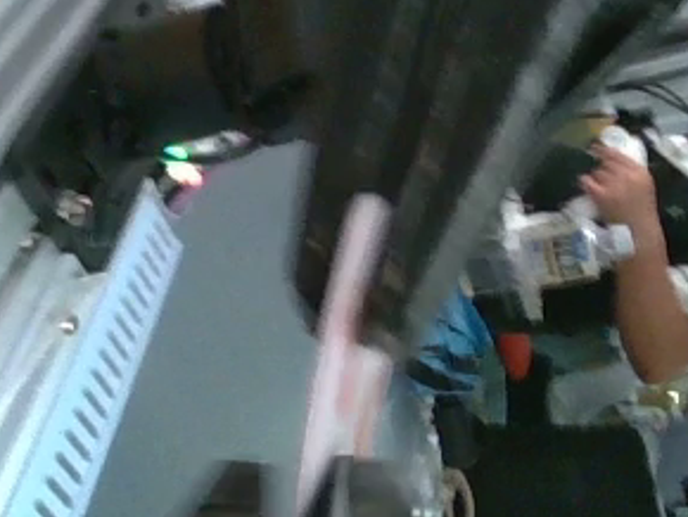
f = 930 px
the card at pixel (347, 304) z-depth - 3.4 inches
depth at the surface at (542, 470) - 62.5 inches
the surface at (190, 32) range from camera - 16.3 inches
